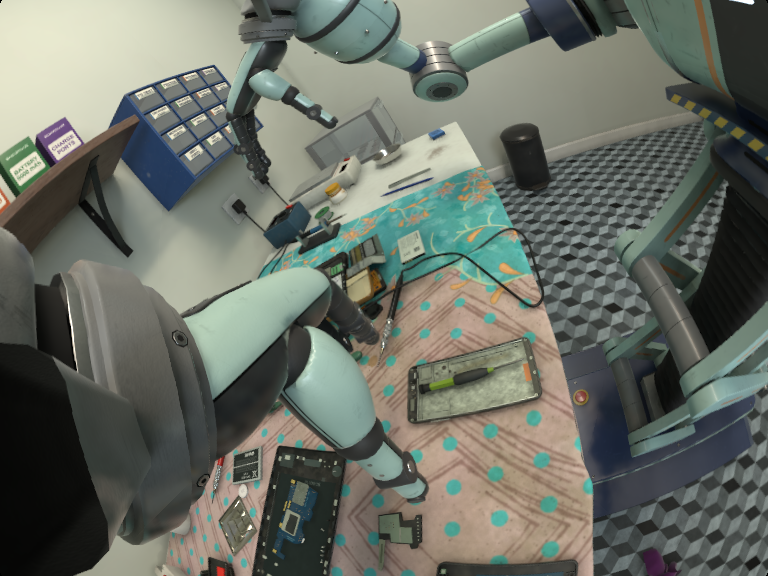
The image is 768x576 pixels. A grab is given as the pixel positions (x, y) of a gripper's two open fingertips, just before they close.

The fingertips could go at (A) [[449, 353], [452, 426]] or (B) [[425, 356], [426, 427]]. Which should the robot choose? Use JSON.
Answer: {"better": "A", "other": "off_balance"}

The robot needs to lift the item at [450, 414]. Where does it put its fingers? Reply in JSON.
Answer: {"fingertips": [[462, 425], [464, 349]]}

